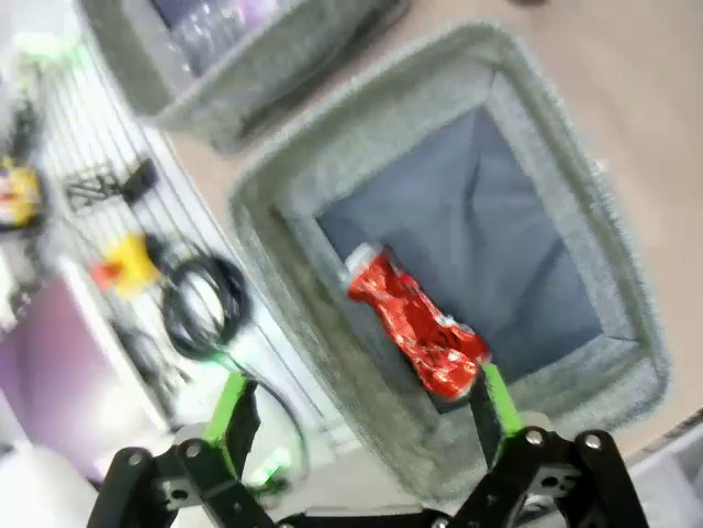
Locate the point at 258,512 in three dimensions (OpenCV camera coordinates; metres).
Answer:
(-0.021, 0.053, 0.075)

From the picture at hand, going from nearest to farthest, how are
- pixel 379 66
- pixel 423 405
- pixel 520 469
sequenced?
pixel 520 469 → pixel 379 66 → pixel 423 405

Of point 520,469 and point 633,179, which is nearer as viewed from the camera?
point 520,469

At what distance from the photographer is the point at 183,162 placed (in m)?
0.366

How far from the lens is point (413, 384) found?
33.4cm

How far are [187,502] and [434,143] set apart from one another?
276mm

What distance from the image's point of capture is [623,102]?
245 mm

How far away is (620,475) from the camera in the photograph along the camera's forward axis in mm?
72

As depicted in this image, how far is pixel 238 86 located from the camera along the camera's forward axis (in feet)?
0.765

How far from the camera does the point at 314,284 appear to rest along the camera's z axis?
1.096 ft

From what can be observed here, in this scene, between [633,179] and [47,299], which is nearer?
[633,179]

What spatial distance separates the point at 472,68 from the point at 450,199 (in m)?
0.101

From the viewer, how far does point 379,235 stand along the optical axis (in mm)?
317

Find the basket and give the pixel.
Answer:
(550, 144)

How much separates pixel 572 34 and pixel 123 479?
373mm

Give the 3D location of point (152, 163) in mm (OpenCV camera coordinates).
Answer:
(-306, -165, 544)

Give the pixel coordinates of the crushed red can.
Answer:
(416, 323)

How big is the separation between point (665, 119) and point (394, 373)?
0.320 m

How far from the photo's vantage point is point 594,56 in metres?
0.243
